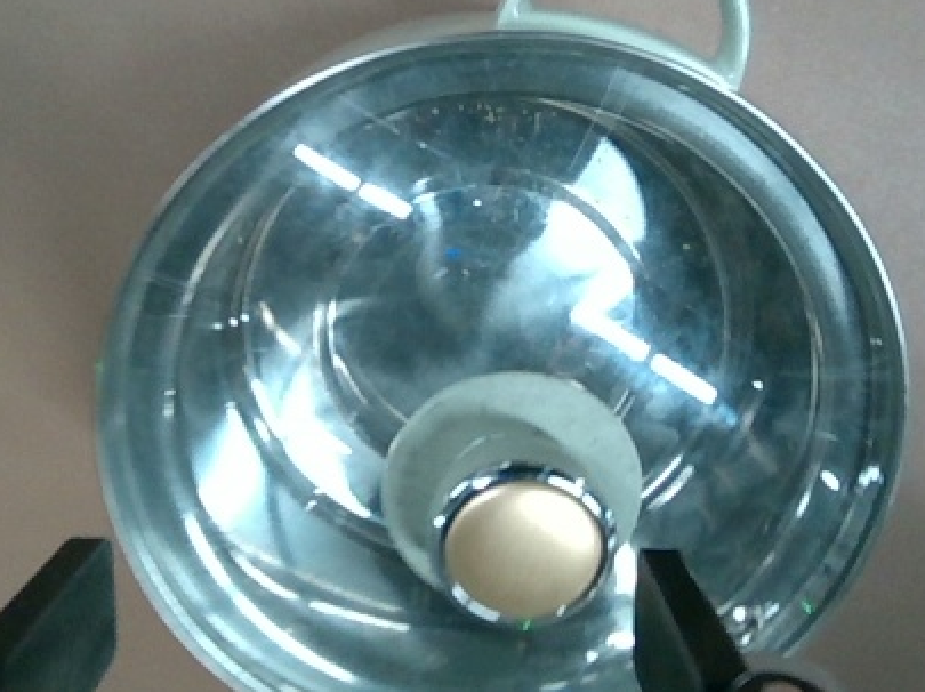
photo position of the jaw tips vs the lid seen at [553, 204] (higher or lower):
lower
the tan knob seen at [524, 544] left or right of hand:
right
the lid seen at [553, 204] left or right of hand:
right
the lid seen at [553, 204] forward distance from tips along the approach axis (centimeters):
18.2
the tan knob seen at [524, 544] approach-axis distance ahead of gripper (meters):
0.039
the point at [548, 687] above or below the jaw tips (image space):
below
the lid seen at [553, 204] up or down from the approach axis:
up
